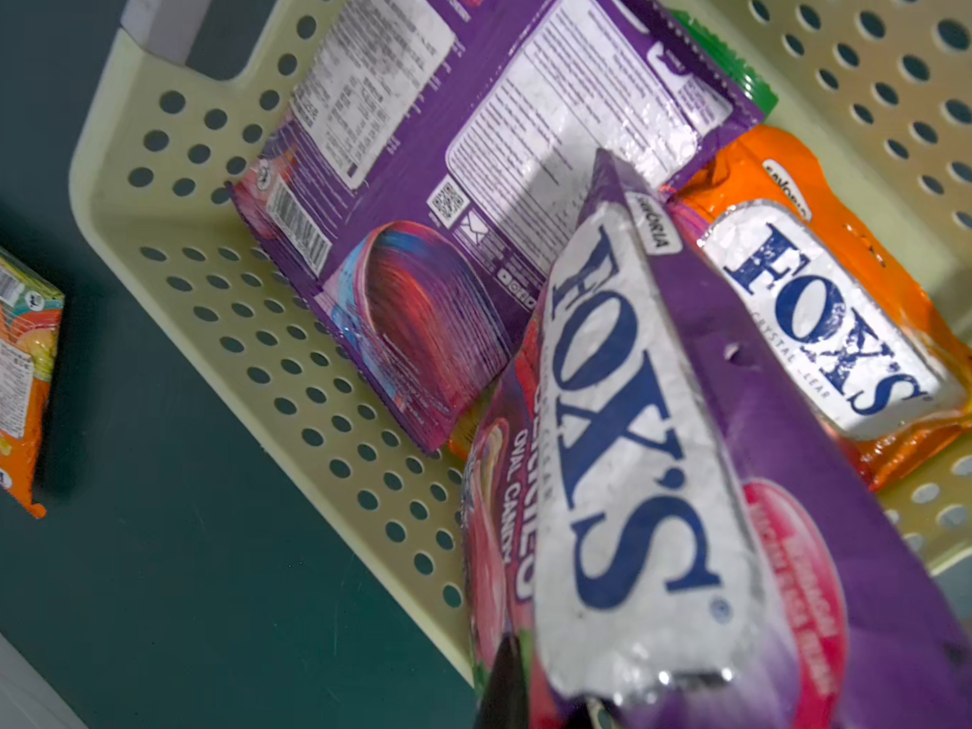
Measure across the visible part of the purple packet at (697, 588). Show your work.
Real size ~ 4.8 cm
Opposite edges: (555, 686), (858, 478)
Apparent size = sqrt((858 - 555)**2 + (686 - 478)**2) = 368 px
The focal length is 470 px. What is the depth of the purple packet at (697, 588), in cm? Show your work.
Depth = focal length * real size / apparent size = 470 * 4.8 / 368 = 6.1 cm
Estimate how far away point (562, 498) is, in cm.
7.7
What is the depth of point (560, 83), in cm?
14.2
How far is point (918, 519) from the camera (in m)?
0.155
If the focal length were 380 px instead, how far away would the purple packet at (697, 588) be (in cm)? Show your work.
Depth = focal length * real size / apparent size = 380 * 4.8 / 368 = 5.0 cm
